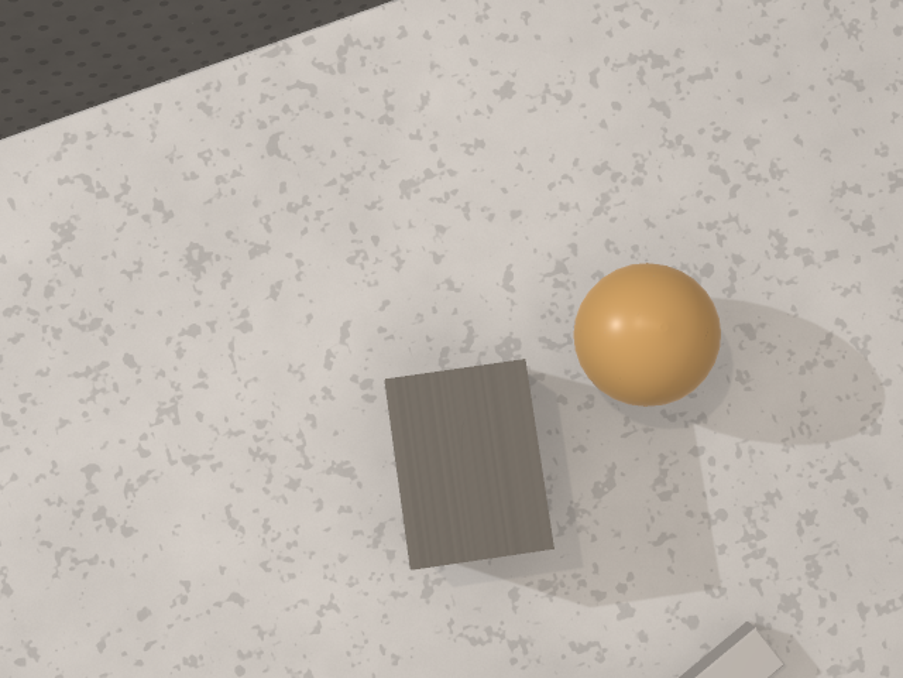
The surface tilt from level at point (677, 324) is 10°.
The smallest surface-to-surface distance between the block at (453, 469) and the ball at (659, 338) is 2.2 centimeters.
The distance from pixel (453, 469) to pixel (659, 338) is 9.0 centimeters.
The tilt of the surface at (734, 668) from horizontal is 0°.
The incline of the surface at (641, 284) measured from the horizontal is 40°.
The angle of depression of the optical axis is 85°.
